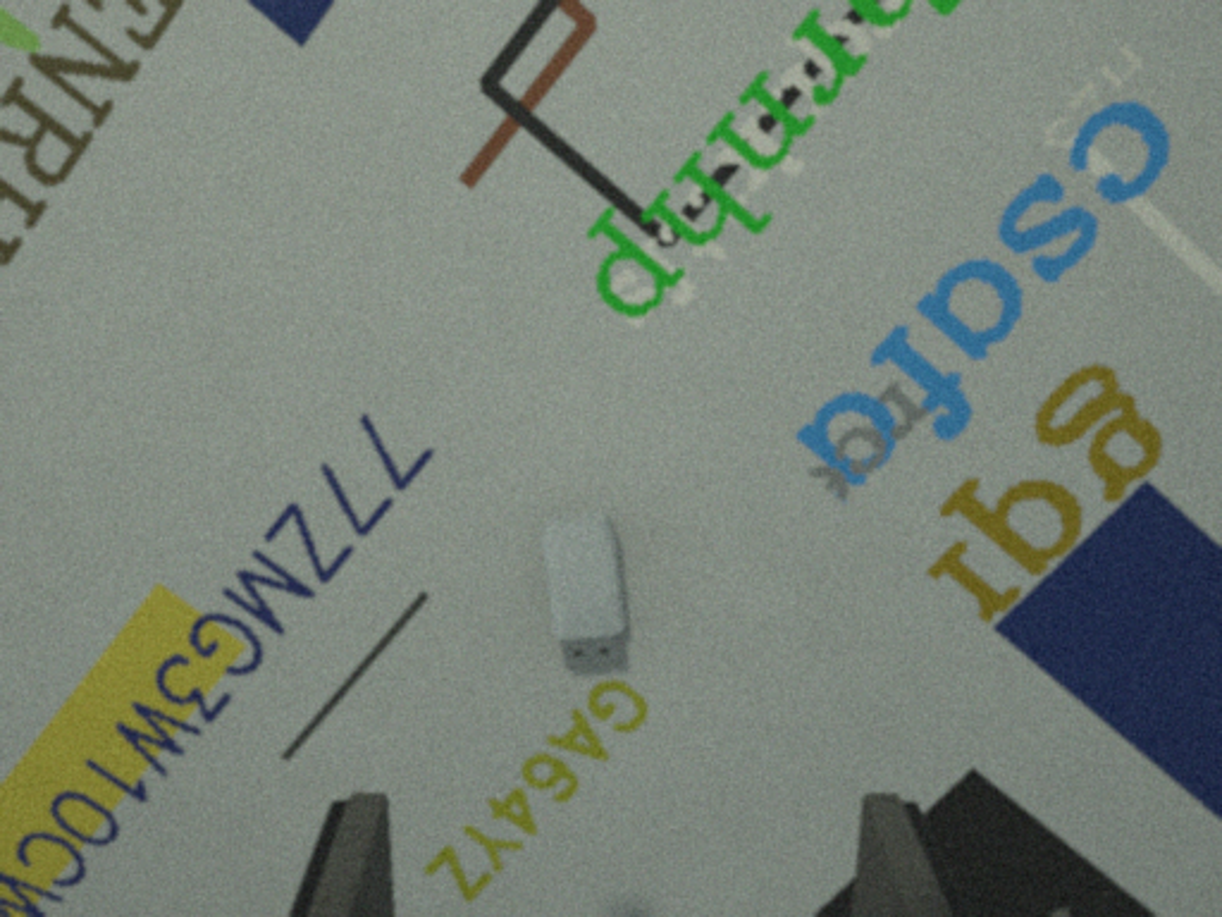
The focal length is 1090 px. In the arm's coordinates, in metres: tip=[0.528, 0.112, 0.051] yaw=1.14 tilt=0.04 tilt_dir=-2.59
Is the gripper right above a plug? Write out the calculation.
Plug: at (583, 588)
Going straight down, the gripper lands at: (626, 551)
Gap right in the image ~ -0.010 m
Gap up in the image ~ -0.007 m
Image right, in the arm's axes = (cos(yaw), sin(yaw)) = (cos(1.14), sin(1.14)) = (0.418, 0.909)
Image up, in the arm's axes = (-sin(yaw), cos(yaw)) = (-0.909, 0.418)
Move = gap right * image right + gap up * image up = -0.010 * (0.418, 0.909) + (-0.007) * (-0.909, 0.418) = (0.002, -0.012) m
Target = tip + move = (0.528, 0.112) + (0.002, -0.012) = (0.530, 0.100) m
Length of the move = sqrt(0.002**2 + (-0.012)**2) = 0.012 m
Lined up (within 0.02 m)? 0.012 < 0.02, so yes
